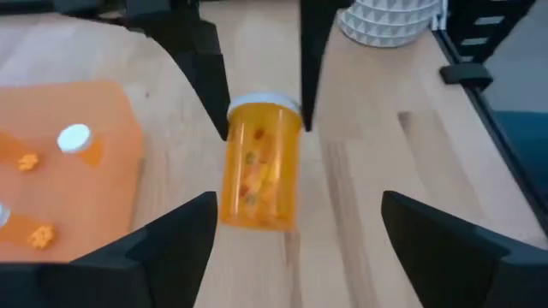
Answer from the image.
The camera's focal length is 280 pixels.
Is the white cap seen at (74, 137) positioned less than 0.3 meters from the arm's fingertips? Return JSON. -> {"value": true}
